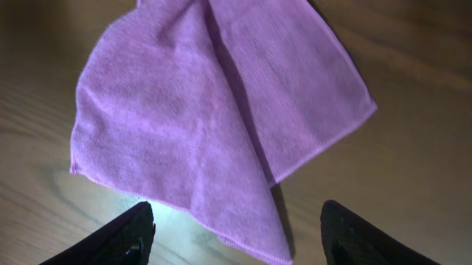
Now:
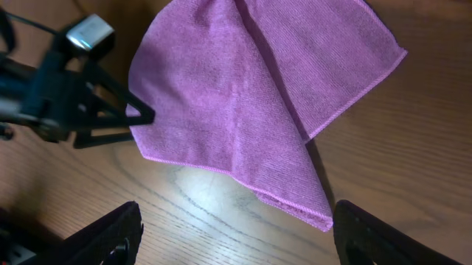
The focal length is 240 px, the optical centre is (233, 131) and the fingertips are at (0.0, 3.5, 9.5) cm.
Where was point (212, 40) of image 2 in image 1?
[178, 64]
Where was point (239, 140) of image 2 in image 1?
[201, 181]
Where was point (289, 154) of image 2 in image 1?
[254, 202]
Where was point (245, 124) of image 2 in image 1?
[210, 166]
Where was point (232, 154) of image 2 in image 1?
[192, 192]
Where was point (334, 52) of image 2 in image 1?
[309, 96]
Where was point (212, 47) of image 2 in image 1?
[176, 72]
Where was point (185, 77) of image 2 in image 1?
[143, 105]
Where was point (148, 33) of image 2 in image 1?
[99, 50]
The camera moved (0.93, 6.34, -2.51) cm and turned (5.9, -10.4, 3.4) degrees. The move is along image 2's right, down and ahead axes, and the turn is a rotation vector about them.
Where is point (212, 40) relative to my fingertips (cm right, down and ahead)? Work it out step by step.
In image 1: (178, 64)
Lens distortion: small
With the camera's turn undone = (178, 64) rotated by (-5.9, 10.4, -3.4) degrees = (220, 93)
Parallax in y = 93 − 40 = 53 px
Pixels from centre = 93 − 131 = -38 px
Depth = (focal length × move down − pixels from centre × move ahead) / parallax = (240 × 6.34 − (-38) × (-2.51)) / 53 = (1521.6 − 95.38) / 53 = 1426.22 / 53 = 26.9 cm
Right of the camera = (x − centre x) × depth / focal length = (212 − 233) × 26.9 / 240 = -2.4 cm
Down from the camera = (y − centre y) × depth / focal length = (40 − 131) × 26.9 / 240 = -10.2 cm
From the fingertips = (right, down, depth) − fingertips = (-2.4, -10.2, 26.9) − (0.0, 3.5, 9.5) = (-2.4, -13.7, 17.4) cm
Between the fingers? no
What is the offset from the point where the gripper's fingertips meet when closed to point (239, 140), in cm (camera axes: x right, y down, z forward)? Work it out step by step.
In image 1: (201, 181)
Lens distortion: small
With the camera's turn undone = (201, 181) rotated by (-5.9, 10.4, -3.4) degrees = (248, 208)
Parallax in y = 208 − 140 = 68 px
Pixels from centre = 208 − 131 = 77 px
Depth = (focal length × move down − pixels from centre × move ahead) / parallax = (240 × 6.34 − 77 × (-2.51)) / 68 = (1521.6 − (-193.27)) / 68 = 1714.87 / 68 = 25.2 cm
Right of the camera = (x − centre x) × depth / focal length = (239 − 233) × 25.2 / 240 = 0.6 cm
Down from the camera = (y − centre y) × depth / focal length = (140 − 131) × 25.2 / 240 = 0.9 cm
From the fingertips = (right, down, depth) − fingertips = (0.6, 0.9, 25.2) − (0.0, 3.5, 9.5) = (0.6, -2.6, 15.7) cm
Between the fingers? no
